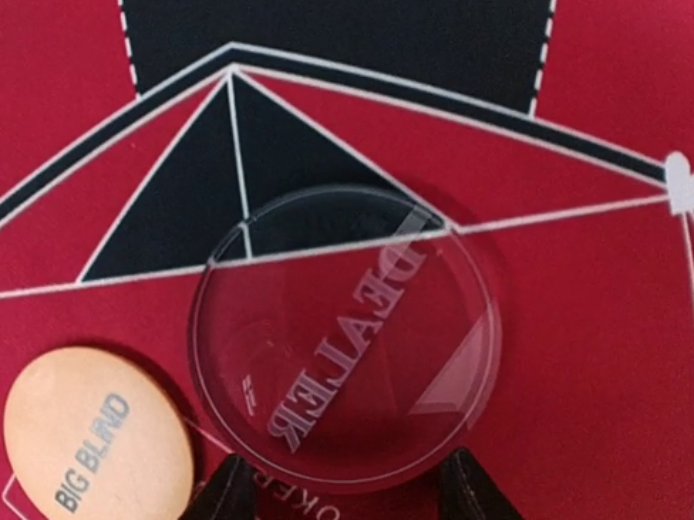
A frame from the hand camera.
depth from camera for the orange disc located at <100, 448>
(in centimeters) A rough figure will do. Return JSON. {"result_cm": 10}
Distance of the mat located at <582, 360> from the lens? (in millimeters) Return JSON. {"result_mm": 100}
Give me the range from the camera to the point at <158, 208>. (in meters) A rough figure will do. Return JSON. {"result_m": 0.10}
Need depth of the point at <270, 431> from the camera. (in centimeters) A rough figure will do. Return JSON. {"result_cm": 10}
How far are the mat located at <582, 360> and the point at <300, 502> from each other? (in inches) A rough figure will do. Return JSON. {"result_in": 3}
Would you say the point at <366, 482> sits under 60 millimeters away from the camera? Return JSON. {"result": false}
